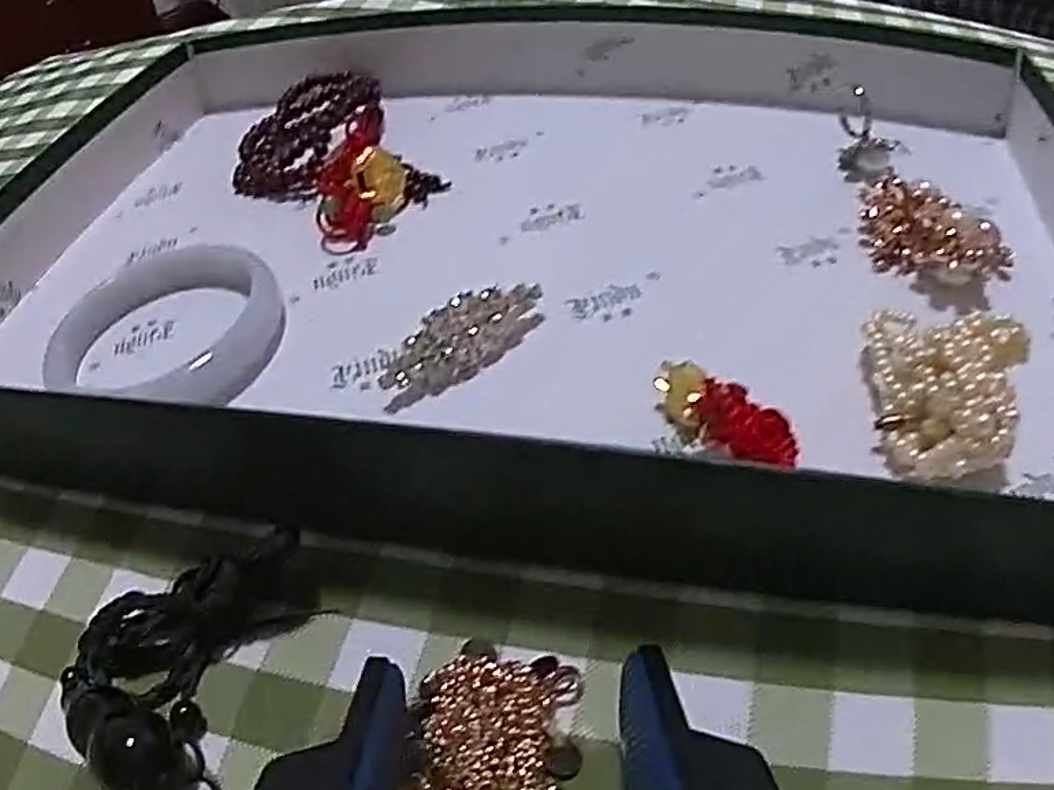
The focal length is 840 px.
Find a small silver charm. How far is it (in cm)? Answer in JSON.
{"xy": [464, 335], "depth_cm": 19.1}
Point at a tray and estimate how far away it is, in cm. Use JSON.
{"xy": [630, 163], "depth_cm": 24.7}
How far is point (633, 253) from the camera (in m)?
0.21
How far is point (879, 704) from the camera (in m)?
0.13
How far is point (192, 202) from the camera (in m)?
0.27
